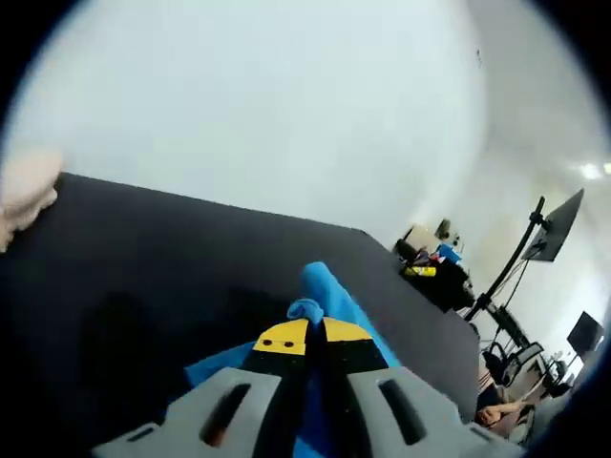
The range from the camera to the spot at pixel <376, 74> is 42.9 cm.
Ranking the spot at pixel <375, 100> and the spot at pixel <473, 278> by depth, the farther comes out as the spot at pixel <473, 278>.
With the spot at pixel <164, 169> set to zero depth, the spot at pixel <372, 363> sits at -25.0 cm.
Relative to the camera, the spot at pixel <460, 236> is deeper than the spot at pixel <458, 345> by 150.8 cm.
